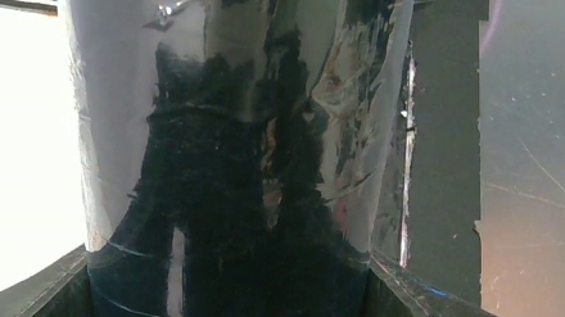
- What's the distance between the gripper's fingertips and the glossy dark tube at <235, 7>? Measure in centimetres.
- 9.1 cm from the fingertips.
